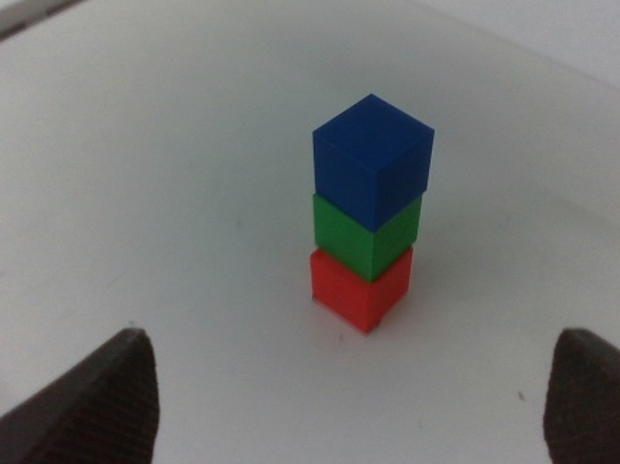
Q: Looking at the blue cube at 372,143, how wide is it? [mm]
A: roughly 72 millimetres
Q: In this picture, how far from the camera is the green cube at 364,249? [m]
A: That's 0.388 metres.
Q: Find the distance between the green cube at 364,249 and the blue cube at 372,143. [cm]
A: Close to 7.1 centimetres.
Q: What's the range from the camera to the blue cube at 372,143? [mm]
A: I'd say 350 millimetres.
